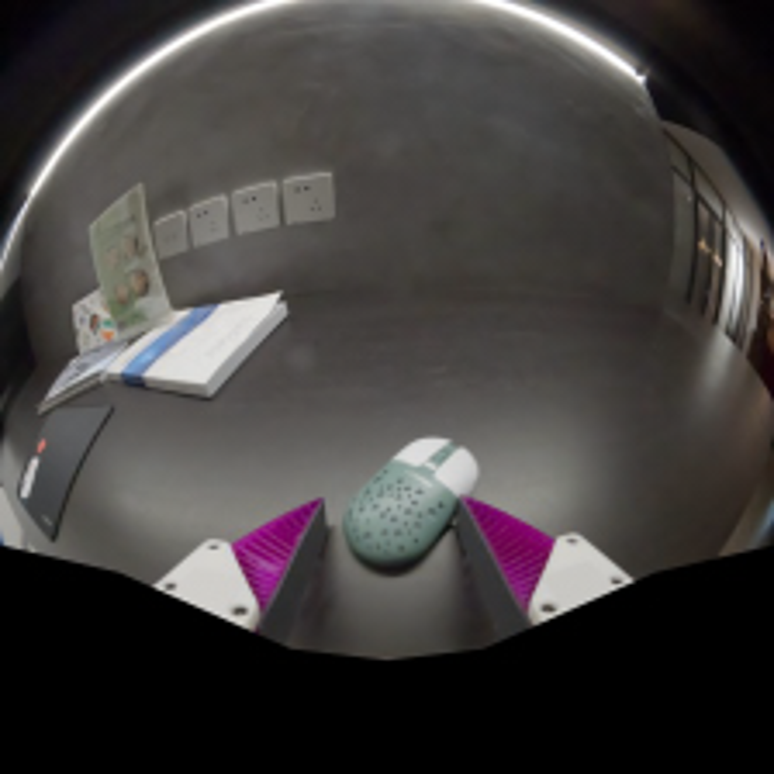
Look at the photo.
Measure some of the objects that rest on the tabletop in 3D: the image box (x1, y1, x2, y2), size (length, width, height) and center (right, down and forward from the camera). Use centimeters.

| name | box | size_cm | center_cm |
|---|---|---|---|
| green and white computer mouse | [342, 439, 477, 567] | [9.4, 5.0, 4.1] | [1.7, 7.5, 17.9] |

